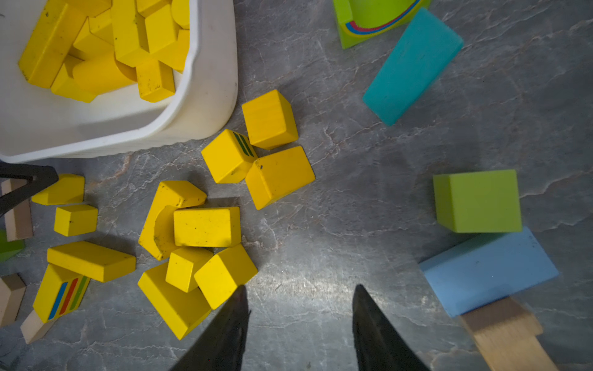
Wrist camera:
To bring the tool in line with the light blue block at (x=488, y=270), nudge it right.
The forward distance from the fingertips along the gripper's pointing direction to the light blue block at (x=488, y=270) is 2.5 cm.
